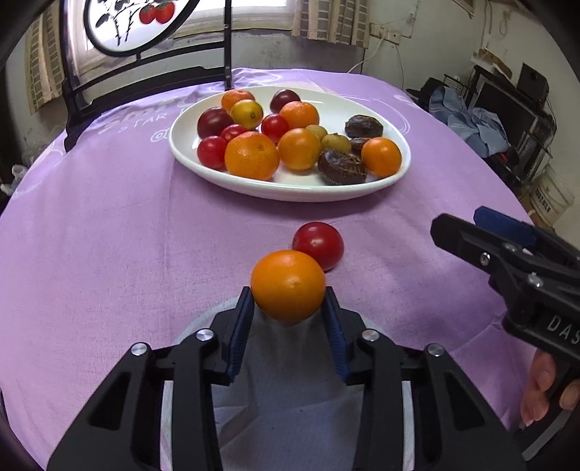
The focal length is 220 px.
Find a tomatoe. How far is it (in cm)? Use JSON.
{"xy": [274, 125], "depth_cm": 19.7}
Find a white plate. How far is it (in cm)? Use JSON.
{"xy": [286, 185], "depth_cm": 13.3}
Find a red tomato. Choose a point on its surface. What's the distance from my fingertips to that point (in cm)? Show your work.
Where the fingertips would meet: at (286, 296), depth ≈ 13.1 cm
Red tomato: at (317, 239), depth ≈ 12.7 cm
Ahead = object depth - fingertip depth = 12.7 - 13.1 = -0.4 cm
Right of the fingertips ≈ 1.8 cm
Down from the fingertips ≈ -3.4 cm
Straight-line distance = √(ahead² + right² + down²) = √((-0.4)² + 1.8² + (-3.4)²) = 3.9 cm
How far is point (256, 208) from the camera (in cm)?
16.9
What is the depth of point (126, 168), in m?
0.192
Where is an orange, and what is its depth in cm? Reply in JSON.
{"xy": [289, 282], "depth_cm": 10.0}
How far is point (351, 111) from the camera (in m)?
0.269
